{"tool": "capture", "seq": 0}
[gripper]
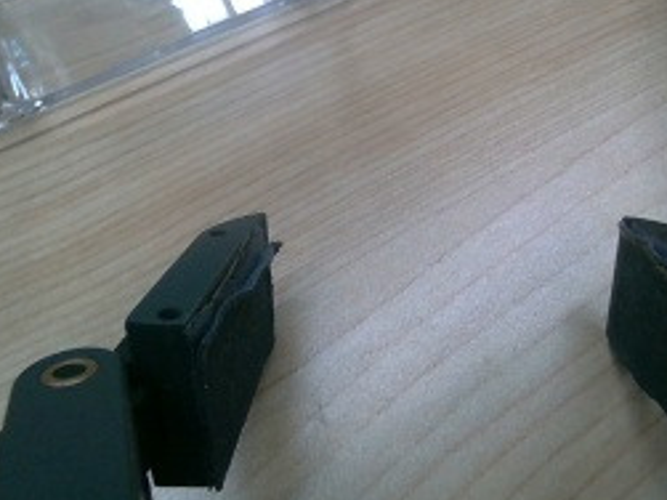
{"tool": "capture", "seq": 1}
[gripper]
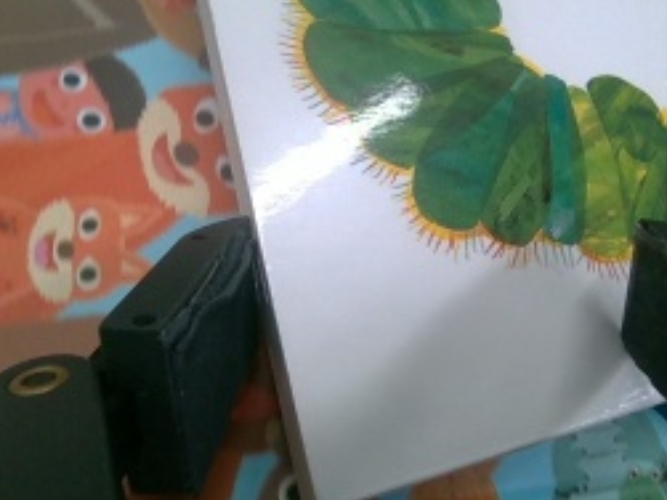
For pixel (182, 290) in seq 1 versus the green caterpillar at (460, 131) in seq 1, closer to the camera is pixel (182, 290) in seq 1.
